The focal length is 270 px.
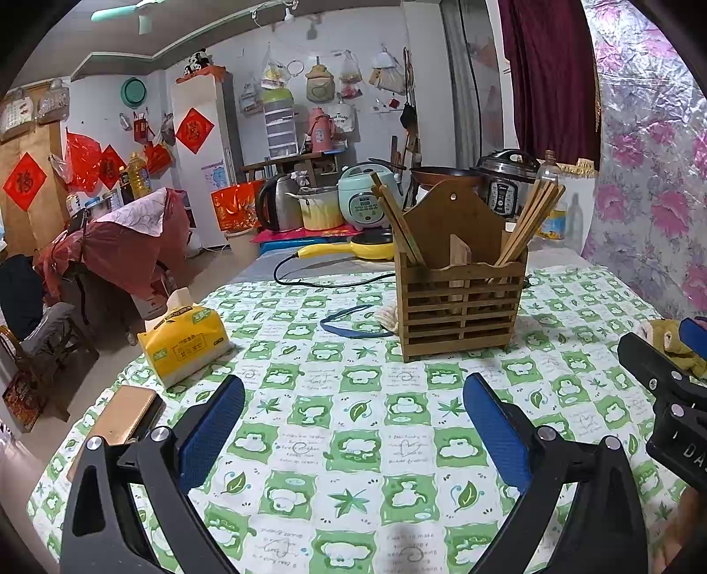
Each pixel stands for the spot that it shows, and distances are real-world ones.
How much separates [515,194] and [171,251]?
2011 mm

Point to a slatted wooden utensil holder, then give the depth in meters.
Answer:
[460, 305], 0.278 meters

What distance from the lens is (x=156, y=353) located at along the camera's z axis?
10.24 inches

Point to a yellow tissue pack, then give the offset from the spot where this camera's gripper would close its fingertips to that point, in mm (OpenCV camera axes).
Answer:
[186, 340], offset (-213, 16, 163)

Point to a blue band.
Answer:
[349,320]

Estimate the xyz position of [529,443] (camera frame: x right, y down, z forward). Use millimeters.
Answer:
(53, 43, 62)

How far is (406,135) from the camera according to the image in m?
2.007

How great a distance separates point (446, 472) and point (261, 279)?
568 mm

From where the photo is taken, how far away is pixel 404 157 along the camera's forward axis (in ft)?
6.824

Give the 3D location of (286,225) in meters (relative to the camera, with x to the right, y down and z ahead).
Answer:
(-0.263, -0.290, 1.004)

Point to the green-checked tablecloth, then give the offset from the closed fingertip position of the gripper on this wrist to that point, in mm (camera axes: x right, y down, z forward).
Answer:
(354,442), offset (-1, 90, 87)

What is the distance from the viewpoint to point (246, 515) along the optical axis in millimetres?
150

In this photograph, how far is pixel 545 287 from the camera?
0.425 metres

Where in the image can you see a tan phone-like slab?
(126, 413)

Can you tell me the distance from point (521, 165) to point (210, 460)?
1.054 metres

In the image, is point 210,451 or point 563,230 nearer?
point 210,451

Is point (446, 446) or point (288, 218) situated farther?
point (288, 218)

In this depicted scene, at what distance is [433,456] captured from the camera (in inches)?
7.67

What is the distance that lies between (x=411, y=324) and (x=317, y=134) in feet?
6.472

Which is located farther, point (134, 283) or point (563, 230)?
point (134, 283)

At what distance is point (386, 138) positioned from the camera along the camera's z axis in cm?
204.9

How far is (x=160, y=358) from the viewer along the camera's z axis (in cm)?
26.3
